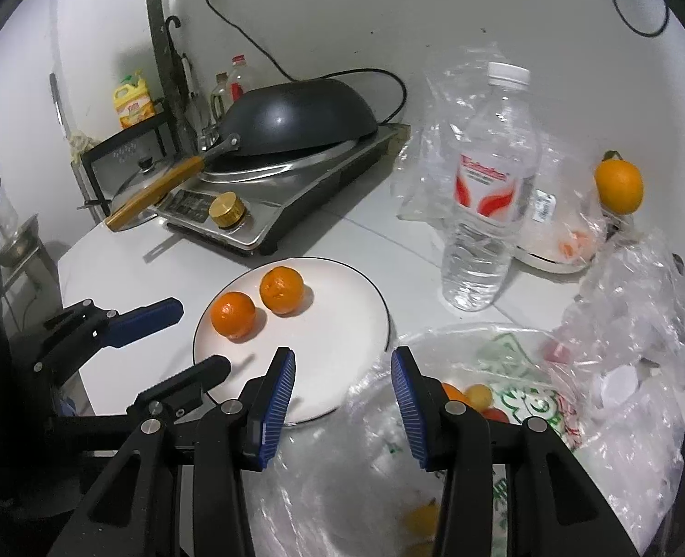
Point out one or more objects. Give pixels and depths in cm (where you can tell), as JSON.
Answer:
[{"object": "white plate", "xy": [347, 301], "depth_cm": 27.1}, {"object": "clear plastic bag", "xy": [439, 360]}]

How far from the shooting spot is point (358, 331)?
0.25 metres

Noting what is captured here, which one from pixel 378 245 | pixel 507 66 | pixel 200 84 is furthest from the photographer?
pixel 200 84

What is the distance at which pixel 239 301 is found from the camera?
24.0 centimetres

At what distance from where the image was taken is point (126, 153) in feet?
2.65

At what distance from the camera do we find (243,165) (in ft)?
1.21

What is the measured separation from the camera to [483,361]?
0.20 m

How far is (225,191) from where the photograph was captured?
1.120 feet

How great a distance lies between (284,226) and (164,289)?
19.1 centimetres

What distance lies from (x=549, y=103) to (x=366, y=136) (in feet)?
1.14

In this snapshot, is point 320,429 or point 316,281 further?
point 316,281

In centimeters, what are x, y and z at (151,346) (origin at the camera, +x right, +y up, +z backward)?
(-21.9, -7.8, -26.5)

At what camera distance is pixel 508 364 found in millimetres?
200

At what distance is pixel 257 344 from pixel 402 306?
14.6 cm

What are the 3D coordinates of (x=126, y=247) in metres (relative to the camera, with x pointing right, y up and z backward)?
(-0.428, 0.061, -0.438)

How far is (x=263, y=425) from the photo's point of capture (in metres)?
0.07

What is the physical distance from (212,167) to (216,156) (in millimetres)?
19

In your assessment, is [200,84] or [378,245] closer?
[378,245]
